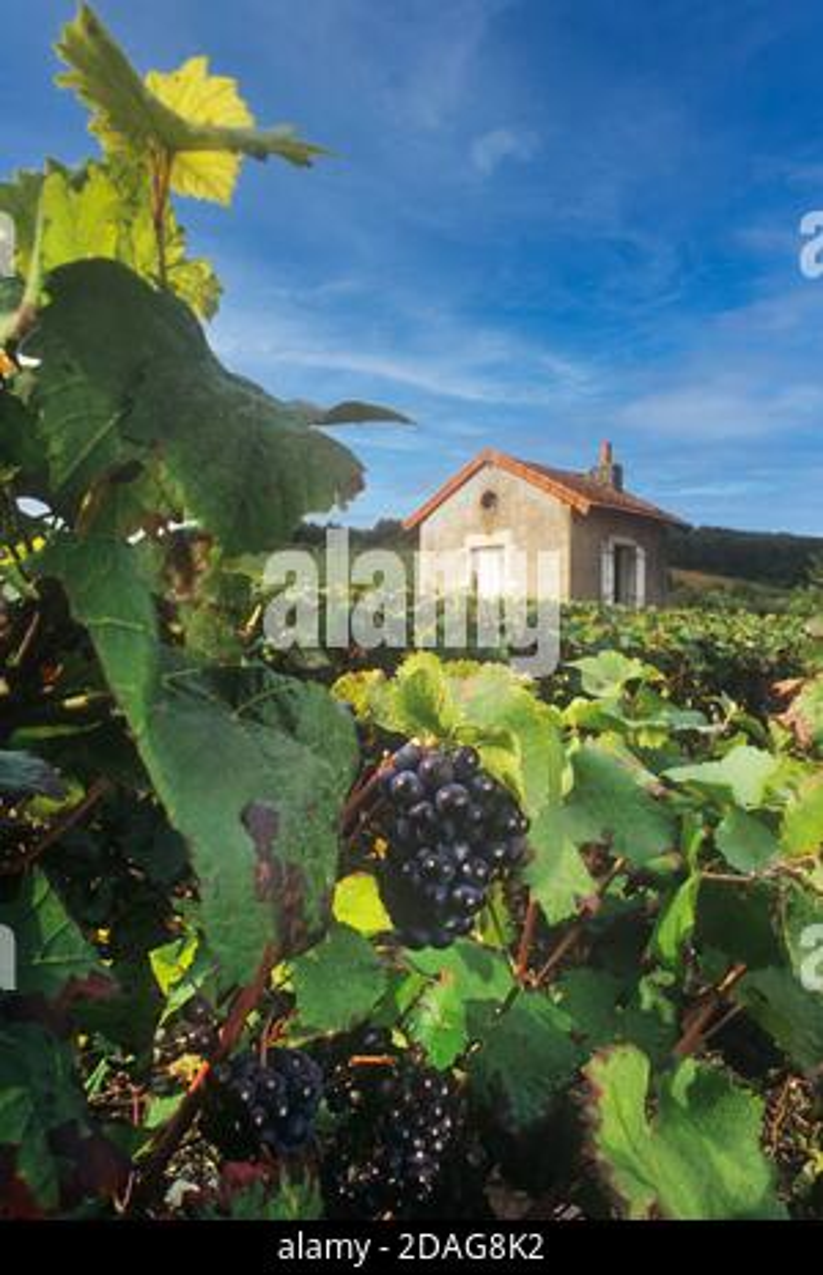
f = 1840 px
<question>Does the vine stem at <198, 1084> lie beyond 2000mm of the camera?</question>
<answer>No</answer>
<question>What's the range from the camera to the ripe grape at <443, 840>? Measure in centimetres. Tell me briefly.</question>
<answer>The ripe grape at <443, 840> is at a depth of 94cm.</answer>
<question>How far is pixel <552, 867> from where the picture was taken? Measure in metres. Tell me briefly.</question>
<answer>The range from the camera to pixel <552, 867> is 0.97m.</answer>
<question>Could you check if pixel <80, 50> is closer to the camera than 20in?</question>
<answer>No</answer>
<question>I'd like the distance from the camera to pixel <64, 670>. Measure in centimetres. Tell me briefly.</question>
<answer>From the lens, pixel <64, 670> is about 86cm away.</answer>
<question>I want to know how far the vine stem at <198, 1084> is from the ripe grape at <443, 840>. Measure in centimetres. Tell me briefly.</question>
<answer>The distance separating the vine stem at <198, 1084> and the ripe grape at <443, 840> is roughly 17cm.</answer>
